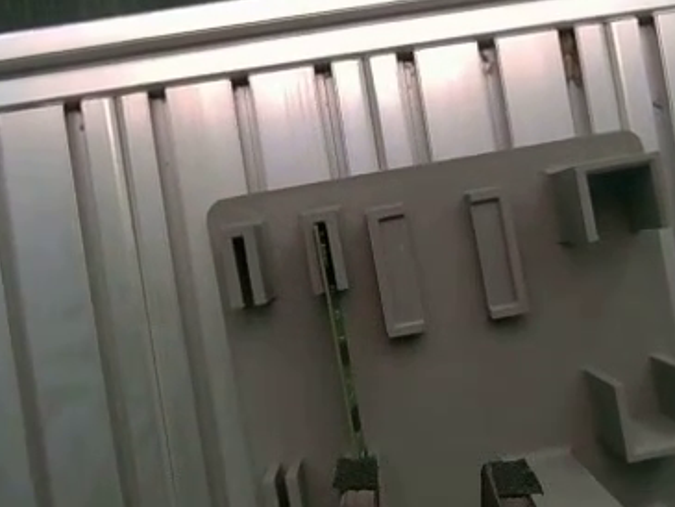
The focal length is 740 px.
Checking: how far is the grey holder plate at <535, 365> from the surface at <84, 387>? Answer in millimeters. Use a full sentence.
The straight-line distance between the grey holder plate at <535, 365> and the surface at <84, 387> is 210 millimeters.

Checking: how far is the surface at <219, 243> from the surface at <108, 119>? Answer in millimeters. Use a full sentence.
The straight-line distance between the surface at <219, 243> and the surface at <108, 119> is 83 millimeters.

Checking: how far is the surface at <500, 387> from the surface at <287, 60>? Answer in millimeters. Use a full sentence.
The straight-line distance between the surface at <500, 387> and the surface at <287, 60> is 183 millimeters.

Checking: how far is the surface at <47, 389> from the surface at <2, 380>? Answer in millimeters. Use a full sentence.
The straight-line distance between the surface at <47, 389> and the surface at <2, 380> is 21 millimeters.

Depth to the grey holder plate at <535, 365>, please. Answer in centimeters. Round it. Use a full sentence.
From where the picture was taken, the grey holder plate at <535, 365> is about 34 centimeters away.

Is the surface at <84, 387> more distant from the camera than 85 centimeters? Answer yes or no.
no

